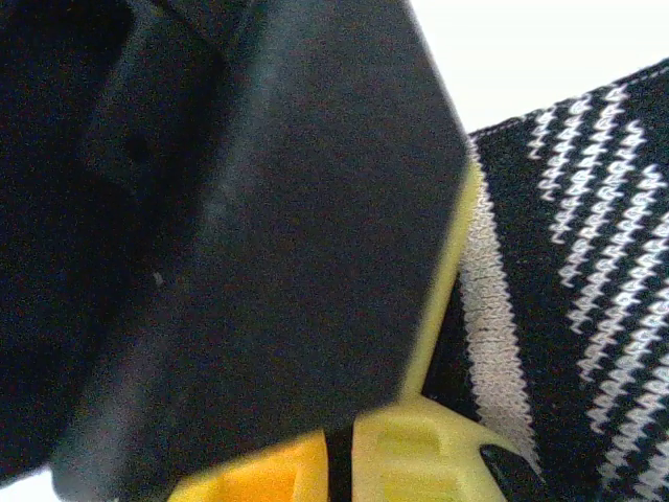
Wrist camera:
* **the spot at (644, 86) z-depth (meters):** 0.07
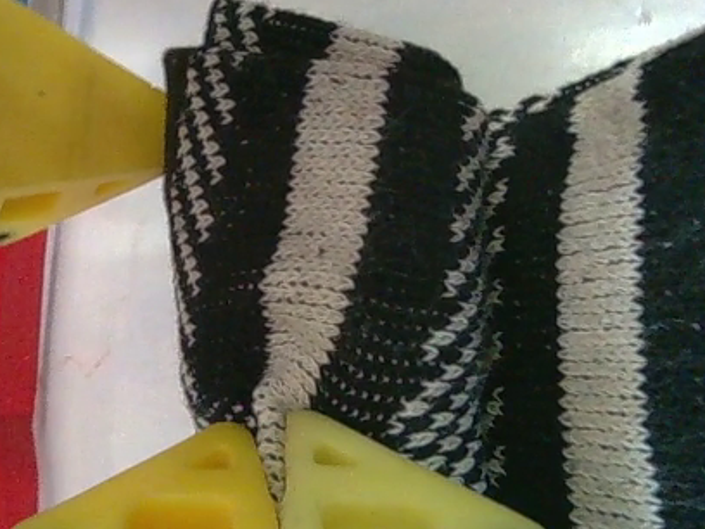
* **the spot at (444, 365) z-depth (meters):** 0.08
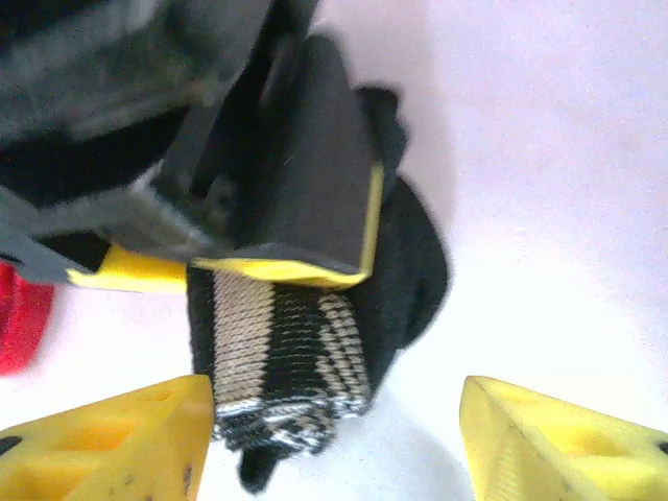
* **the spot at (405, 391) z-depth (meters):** 0.13
